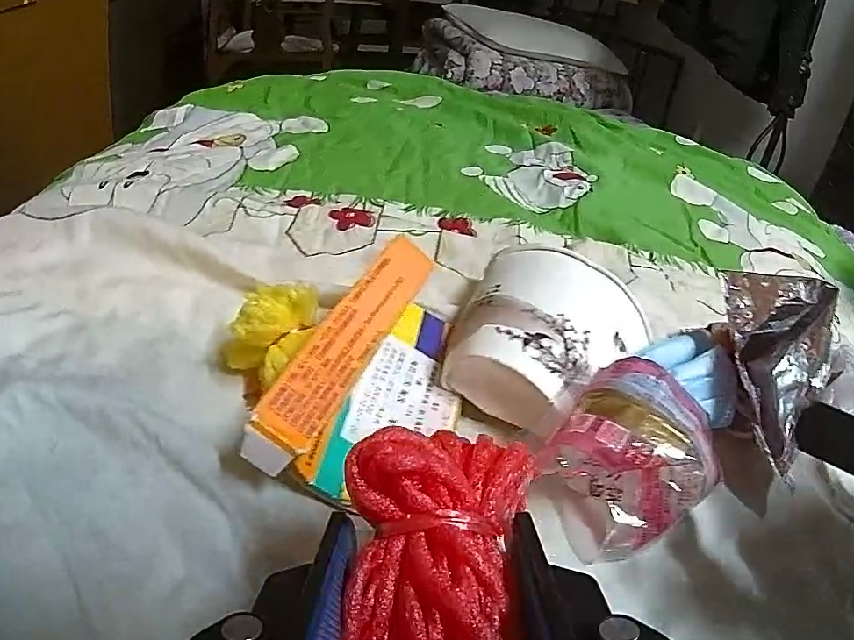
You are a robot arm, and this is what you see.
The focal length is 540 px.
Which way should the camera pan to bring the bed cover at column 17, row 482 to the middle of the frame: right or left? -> left
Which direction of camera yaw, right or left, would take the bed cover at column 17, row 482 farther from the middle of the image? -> right
